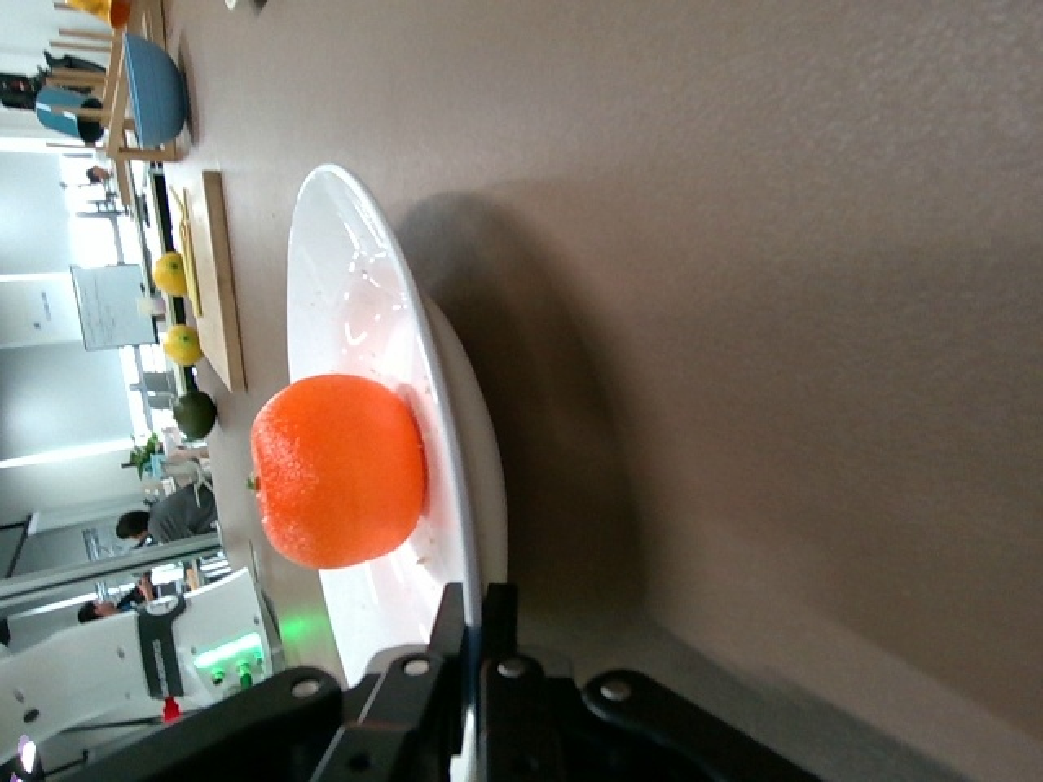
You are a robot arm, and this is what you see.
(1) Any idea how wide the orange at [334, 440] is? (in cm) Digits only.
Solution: 5.6
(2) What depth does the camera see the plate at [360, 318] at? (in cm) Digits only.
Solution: 25.4
